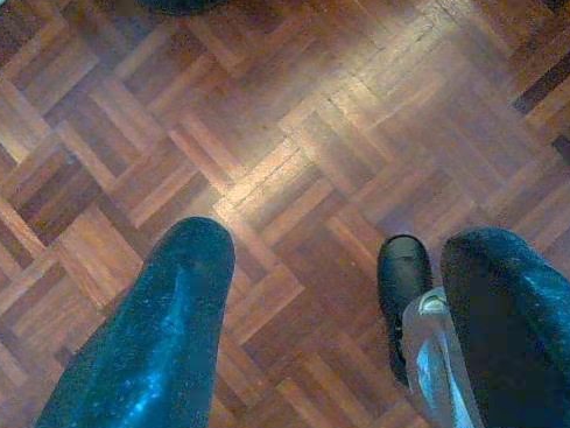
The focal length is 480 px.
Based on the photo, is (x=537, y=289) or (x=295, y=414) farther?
(x=295, y=414)

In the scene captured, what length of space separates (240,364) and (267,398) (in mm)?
60

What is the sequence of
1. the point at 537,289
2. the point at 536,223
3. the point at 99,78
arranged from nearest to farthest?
the point at 537,289
the point at 536,223
the point at 99,78

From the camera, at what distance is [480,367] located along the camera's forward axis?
8.6 centimetres

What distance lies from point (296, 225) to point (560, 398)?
1.954 feet

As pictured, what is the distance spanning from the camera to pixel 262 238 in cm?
66.0

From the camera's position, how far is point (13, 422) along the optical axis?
2.267ft

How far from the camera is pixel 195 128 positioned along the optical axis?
68.1cm

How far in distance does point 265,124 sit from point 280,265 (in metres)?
0.200

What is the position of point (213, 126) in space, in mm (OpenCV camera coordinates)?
(-102, -125, 677)

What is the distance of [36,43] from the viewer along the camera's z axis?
2.336 ft

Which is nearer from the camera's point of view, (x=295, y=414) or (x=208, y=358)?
(x=208, y=358)

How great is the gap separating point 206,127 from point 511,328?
0.640m

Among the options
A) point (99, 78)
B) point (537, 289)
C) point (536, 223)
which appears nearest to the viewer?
point (537, 289)

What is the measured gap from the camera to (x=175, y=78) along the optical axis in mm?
687

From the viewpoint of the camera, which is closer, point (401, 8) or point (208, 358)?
point (208, 358)

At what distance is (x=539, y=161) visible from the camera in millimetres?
622

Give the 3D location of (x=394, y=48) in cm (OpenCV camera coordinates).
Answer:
(15.1, -23.0, 64.8)

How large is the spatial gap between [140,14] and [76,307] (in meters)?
0.436

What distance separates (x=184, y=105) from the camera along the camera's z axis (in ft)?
2.247

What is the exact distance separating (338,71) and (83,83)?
375 mm

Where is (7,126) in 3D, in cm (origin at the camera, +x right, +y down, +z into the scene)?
(-41.4, -13.0, 71.3)

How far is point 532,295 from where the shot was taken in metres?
0.068
